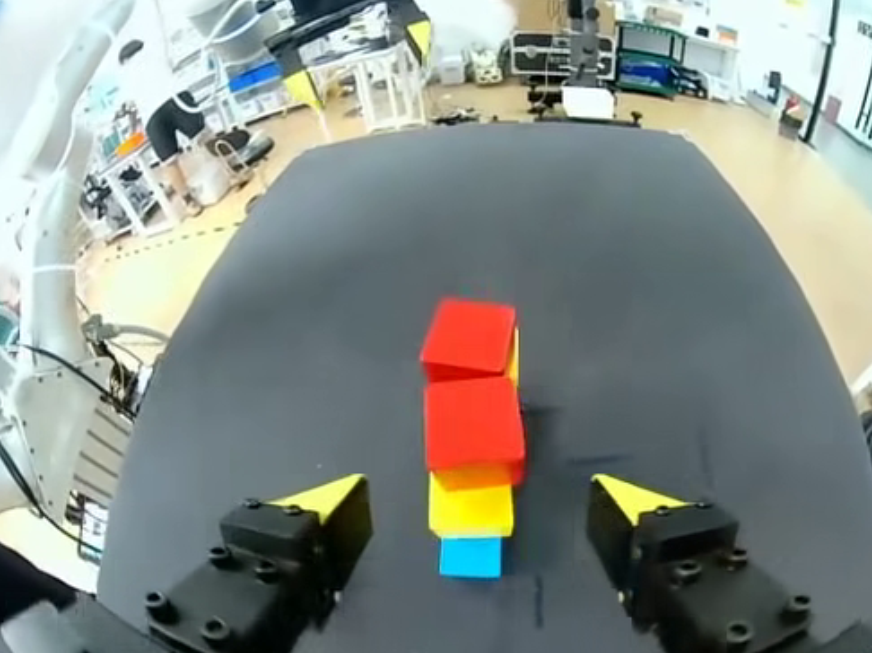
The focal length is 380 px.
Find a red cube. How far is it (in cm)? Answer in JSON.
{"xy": [470, 332], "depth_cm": 13.7}
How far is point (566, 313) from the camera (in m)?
0.294
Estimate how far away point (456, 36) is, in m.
2.842
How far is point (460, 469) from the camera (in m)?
0.112
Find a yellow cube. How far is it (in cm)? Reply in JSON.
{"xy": [478, 512], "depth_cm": 12.6}
